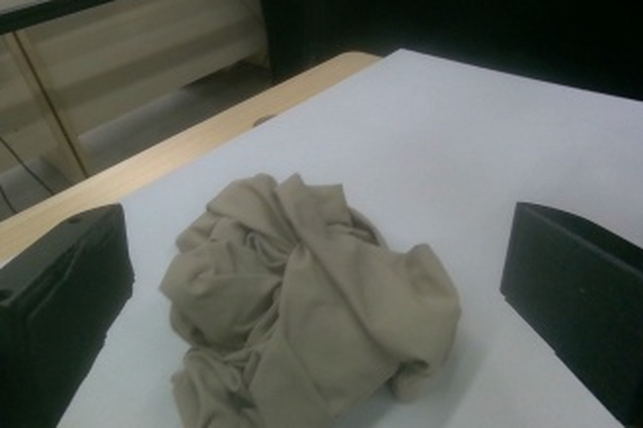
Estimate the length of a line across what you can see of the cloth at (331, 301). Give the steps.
Real size ≈ 15.4 cm
Edge pixels: (170, 301), (458, 301)
Size in pixels = 458 - 170 = 288 px
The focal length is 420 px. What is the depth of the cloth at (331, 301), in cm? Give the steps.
Distance = focal length * real size / size in pixels = 420 * 15.4 / 288 = 22.5 cm
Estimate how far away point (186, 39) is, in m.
1.65
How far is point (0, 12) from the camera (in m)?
0.88
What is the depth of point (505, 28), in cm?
101.9
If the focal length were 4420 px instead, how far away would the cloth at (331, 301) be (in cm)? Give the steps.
Distance = focal length * real size / size in pixels = 4420 * 15.4 / 288 = 236.3 cm
